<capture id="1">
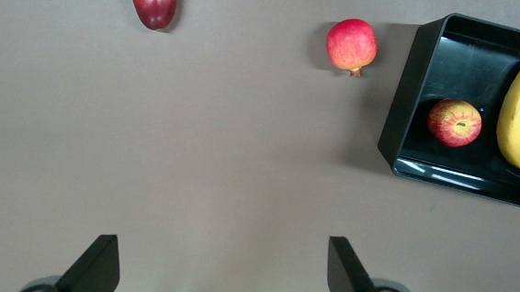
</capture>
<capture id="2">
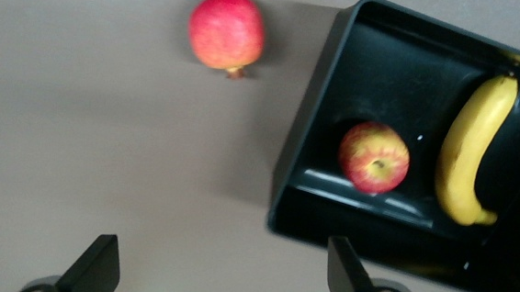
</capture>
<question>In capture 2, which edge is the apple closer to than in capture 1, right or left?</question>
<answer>Left</answer>
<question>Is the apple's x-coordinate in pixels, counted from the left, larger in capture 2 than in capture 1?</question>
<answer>No</answer>
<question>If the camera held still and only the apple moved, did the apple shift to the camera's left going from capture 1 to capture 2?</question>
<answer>Yes</answer>
